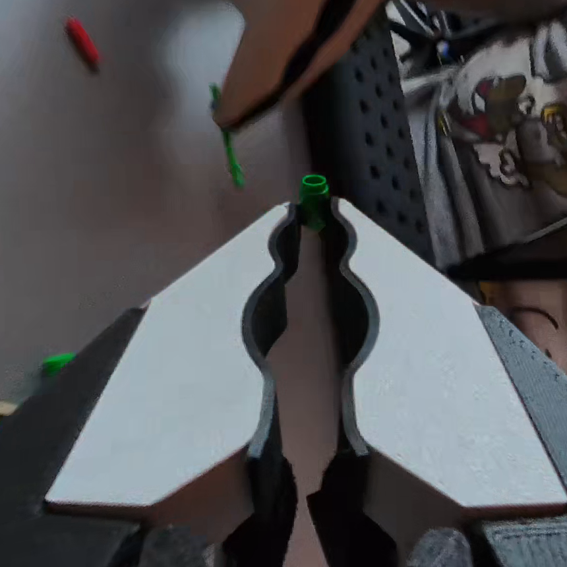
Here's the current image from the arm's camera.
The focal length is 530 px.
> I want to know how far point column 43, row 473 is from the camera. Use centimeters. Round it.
Approx. 7 cm.
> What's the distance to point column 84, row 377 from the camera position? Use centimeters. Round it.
Approx. 9 cm.
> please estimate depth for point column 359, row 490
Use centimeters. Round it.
Approx. 7 cm.
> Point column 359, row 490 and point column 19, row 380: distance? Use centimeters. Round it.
Approx. 12 cm.
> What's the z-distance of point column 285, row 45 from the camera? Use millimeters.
Approx. 191 mm.
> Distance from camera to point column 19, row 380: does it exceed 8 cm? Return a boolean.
True
